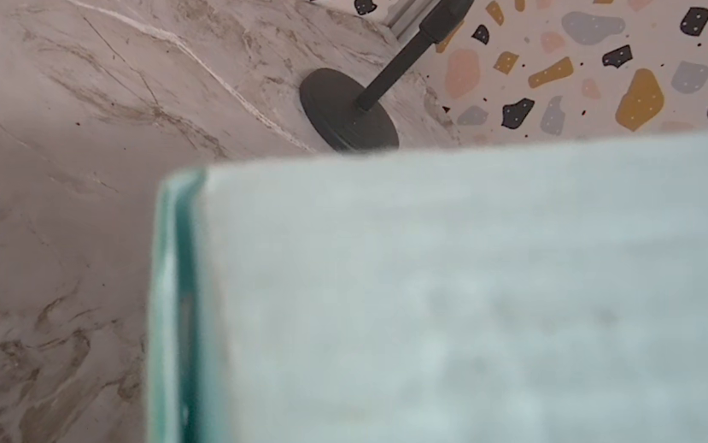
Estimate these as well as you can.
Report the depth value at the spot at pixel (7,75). Roughly 32.5 centimetres from the viewpoint.
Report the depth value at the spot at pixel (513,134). Roughly 83.0 centimetres from the viewpoint.
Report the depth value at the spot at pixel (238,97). Roughly 49.5 centimetres from the viewpoint.
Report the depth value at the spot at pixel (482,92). Roughly 84.8 centimetres from the viewpoint.
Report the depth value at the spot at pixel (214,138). Roughly 43.8 centimetres from the viewpoint.
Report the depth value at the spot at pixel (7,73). Roughly 32.7 centimetres from the viewpoint.
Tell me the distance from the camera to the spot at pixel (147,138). Looks like 38.6 centimetres.
